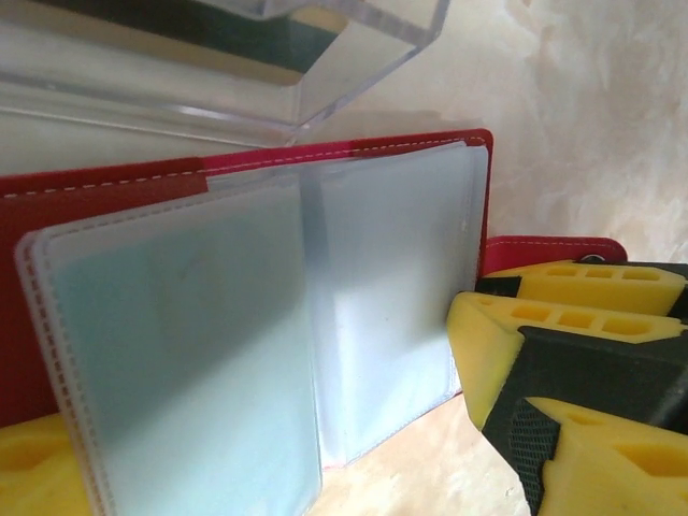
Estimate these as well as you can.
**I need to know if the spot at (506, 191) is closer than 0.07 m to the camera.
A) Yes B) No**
B

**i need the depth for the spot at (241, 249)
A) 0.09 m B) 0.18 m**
A

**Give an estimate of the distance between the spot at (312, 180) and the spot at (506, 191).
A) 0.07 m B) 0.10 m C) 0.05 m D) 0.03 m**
B

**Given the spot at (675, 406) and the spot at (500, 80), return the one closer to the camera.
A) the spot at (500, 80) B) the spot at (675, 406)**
B

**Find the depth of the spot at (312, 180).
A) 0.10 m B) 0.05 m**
A

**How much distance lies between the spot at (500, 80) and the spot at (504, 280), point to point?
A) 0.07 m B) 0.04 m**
A

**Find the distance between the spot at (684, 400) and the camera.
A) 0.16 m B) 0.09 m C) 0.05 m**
B

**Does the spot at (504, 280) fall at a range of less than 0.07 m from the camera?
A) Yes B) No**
B

